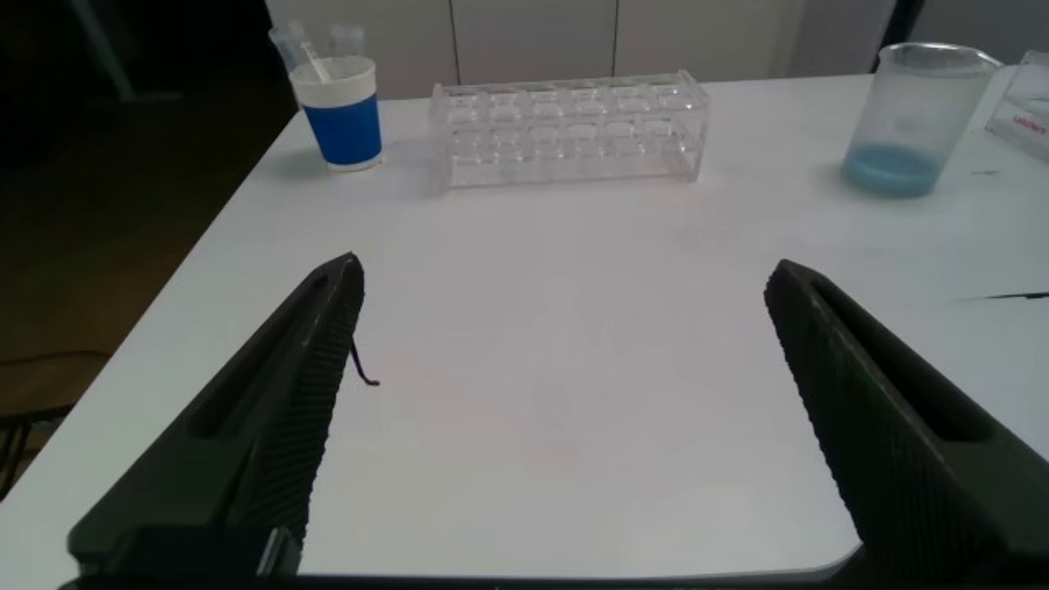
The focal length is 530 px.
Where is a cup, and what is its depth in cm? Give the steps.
Position in the image: (935, 74)
Endpoints: (896, 195), (944, 45)
Span in pixels = √((944 − 896)² + (195 − 45)²) = 157 px
Real span ≈ 12.1 cm
Depth = focal length × real span ÷ span in pixels = 530 × 12.1 ÷ 157 = 40.8 cm
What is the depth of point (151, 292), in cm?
160.9
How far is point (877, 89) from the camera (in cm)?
41.8
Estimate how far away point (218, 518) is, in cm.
6.3
